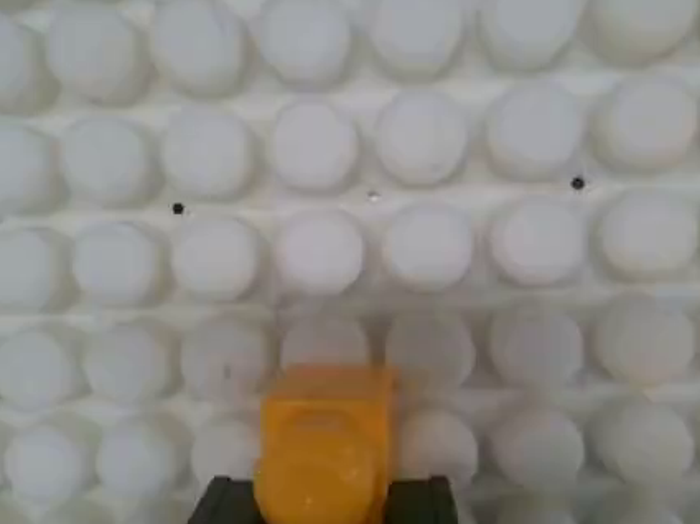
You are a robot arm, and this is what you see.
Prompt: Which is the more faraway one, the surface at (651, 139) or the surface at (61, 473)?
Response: The surface at (61, 473)

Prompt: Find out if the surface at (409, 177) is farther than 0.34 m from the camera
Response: No

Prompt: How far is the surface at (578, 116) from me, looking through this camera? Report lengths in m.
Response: 0.178 m

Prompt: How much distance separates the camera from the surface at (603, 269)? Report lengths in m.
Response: 0.189 m

